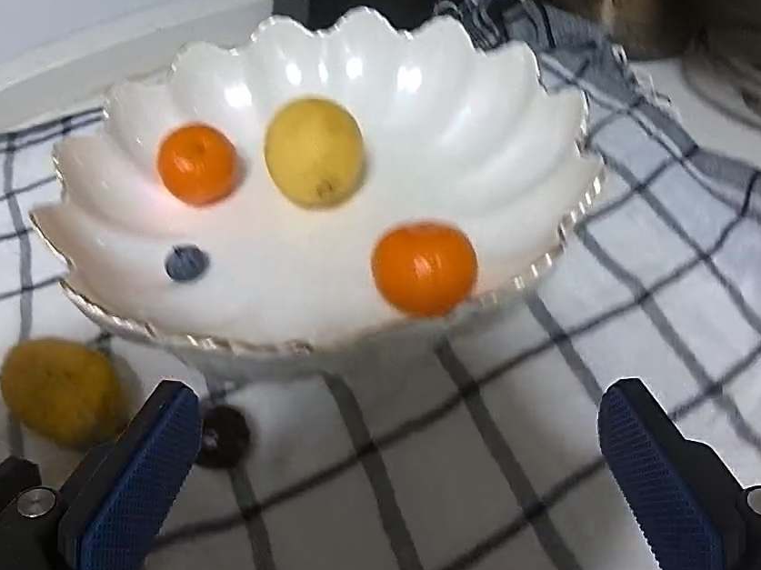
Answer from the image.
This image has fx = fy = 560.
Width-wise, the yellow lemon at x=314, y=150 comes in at 5.5 centimeters.
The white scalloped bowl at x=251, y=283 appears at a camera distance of 27.8 centimeters.
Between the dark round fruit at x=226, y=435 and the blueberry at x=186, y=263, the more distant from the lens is the blueberry.
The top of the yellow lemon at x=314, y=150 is 6.1 centimeters above the work surface.
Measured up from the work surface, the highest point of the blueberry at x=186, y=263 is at 2.3 centimeters.
